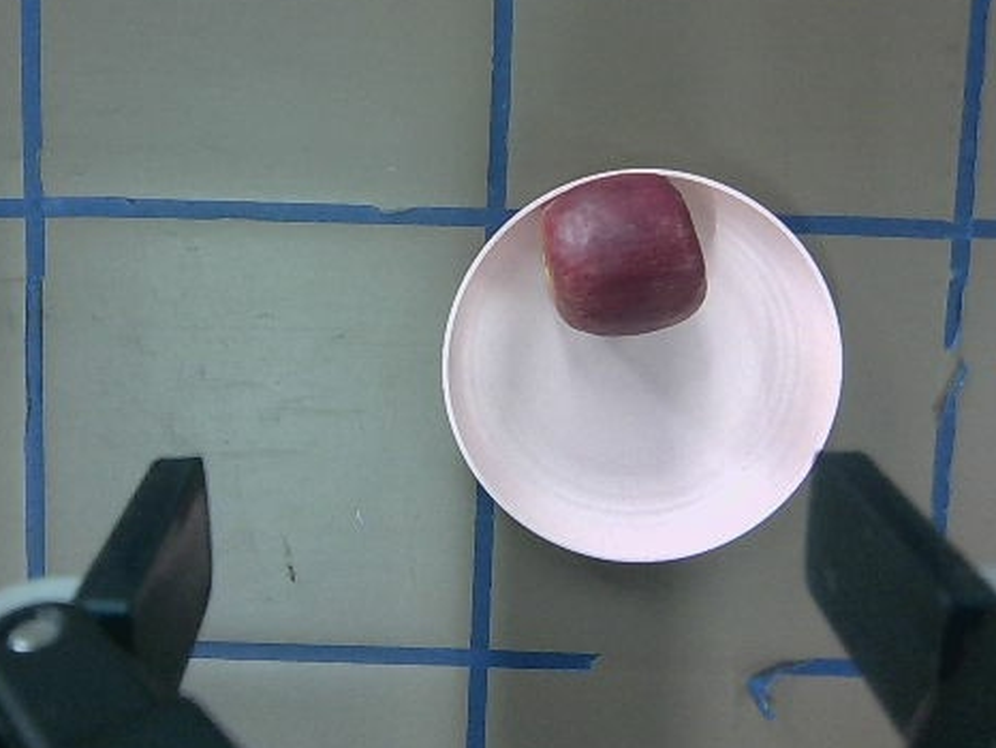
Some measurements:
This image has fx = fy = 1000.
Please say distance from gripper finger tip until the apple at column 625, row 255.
29.6 cm.
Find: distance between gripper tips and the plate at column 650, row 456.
38.5 cm.
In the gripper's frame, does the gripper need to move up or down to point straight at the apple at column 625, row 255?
Down.
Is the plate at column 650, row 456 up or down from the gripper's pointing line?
Down.
